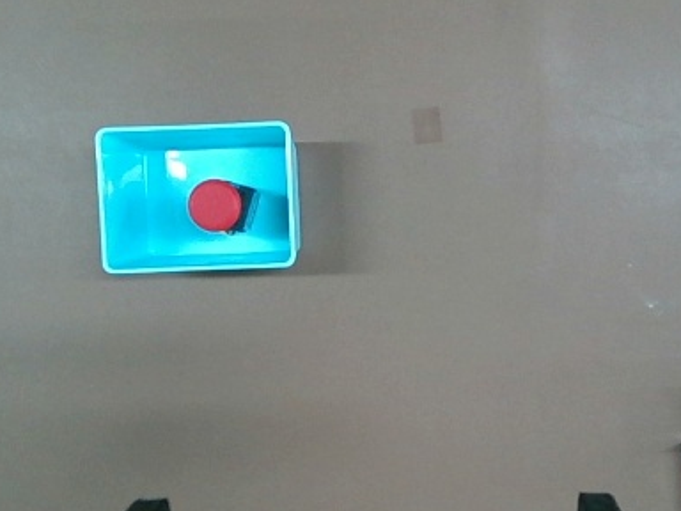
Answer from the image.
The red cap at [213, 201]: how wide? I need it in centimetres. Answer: I'd put it at 3.8 cm.
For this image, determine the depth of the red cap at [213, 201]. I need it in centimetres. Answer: Roughly 50.1 cm from the viewpoint.
